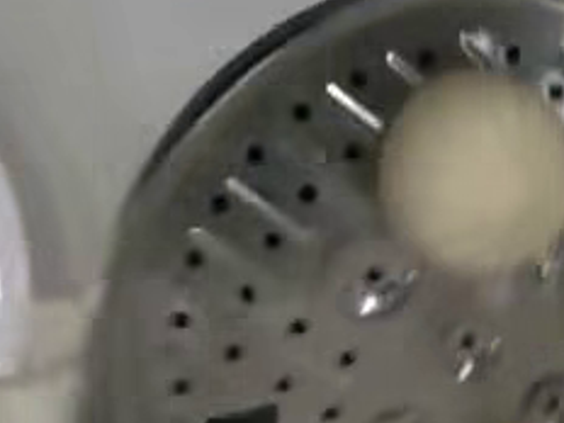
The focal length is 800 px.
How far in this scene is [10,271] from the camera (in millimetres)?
434

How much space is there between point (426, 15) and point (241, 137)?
0.271ft

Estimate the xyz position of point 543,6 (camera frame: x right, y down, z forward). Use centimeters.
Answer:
(10.2, -8.0, 30.2)

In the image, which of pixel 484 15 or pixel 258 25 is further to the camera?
pixel 258 25

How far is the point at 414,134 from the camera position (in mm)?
284

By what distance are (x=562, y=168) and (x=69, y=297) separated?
289 mm

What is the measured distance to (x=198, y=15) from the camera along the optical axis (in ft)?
1.431

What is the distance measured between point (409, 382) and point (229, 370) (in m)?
0.075

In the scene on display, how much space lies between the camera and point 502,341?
33.4cm

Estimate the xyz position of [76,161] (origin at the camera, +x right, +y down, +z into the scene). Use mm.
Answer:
(-106, -26, 448)

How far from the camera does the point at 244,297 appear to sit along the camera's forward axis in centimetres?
32.1

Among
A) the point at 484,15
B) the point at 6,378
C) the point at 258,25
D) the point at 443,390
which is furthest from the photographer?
the point at 258,25

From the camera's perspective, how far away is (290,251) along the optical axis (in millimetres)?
317

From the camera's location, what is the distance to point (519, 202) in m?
0.272

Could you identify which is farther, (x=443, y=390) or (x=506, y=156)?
(x=443, y=390)

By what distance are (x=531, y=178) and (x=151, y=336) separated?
157mm

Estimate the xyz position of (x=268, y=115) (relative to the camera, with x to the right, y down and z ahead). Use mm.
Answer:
(-4, -35, 303)

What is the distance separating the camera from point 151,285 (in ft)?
1.037

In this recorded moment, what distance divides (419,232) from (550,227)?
0.158 ft

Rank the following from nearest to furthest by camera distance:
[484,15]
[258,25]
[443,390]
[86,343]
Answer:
[86,343], [484,15], [443,390], [258,25]

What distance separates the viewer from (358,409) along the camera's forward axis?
1.098 feet

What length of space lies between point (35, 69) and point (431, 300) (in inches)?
9.51

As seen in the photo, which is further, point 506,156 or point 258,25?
point 258,25
